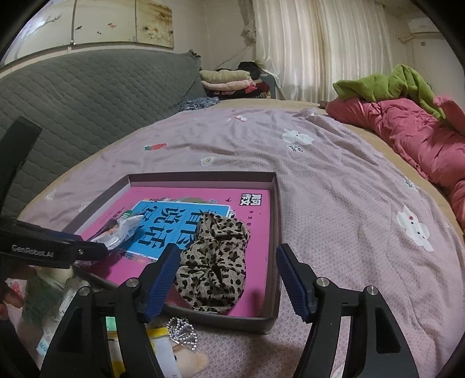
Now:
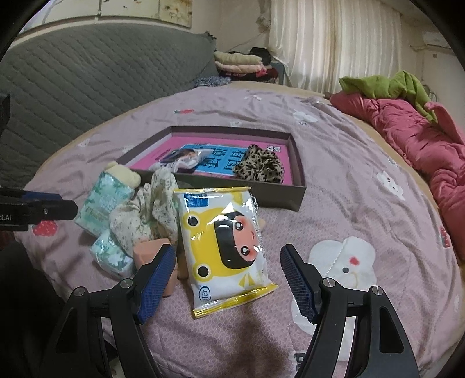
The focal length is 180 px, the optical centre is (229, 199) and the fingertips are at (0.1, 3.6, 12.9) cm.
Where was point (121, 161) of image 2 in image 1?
[70, 229]
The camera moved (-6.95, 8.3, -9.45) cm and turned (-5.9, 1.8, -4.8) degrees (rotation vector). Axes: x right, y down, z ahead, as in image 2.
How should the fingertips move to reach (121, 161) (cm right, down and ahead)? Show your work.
In image 1: (70, 229)
Lens distortion: too large to triangulate
Estimated depth ≈ 28.0 cm
Right of the camera ≈ -19.6 cm
Down from the camera ≈ -6.9 cm
Offset = (right, down, depth) − fingertips = (-19.6, -6.9, 28.0) − (0.1, 3.6, 12.9) = (-19.7, -10.5, 15.1) cm
Between the fingers? no
